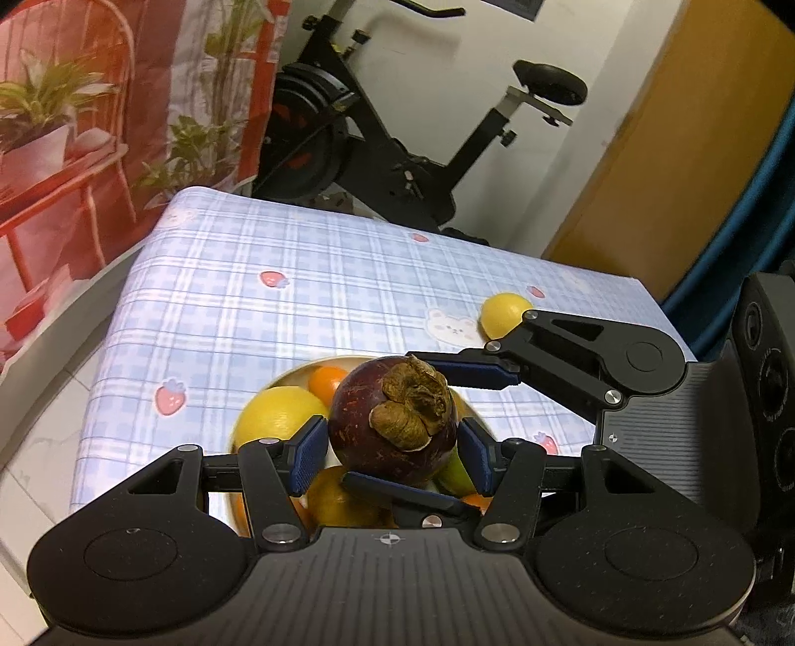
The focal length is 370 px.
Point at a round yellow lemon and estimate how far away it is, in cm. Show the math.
Position in the image: (501, 312)
Endpoints: (482, 328), (521, 296)
Size in pixels = sqrt((521 - 482)^2 + (328 - 296)^2) = 50 px
True size: about 4.9 cm
Depth = focal length * true size / size in pixels = 370 * 4.9 / 50 = 36.3 cm
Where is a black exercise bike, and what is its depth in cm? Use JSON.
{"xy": [310, 149], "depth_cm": 106.9}
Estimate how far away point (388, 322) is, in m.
0.34
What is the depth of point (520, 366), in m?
0.14
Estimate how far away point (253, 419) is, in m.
0.17
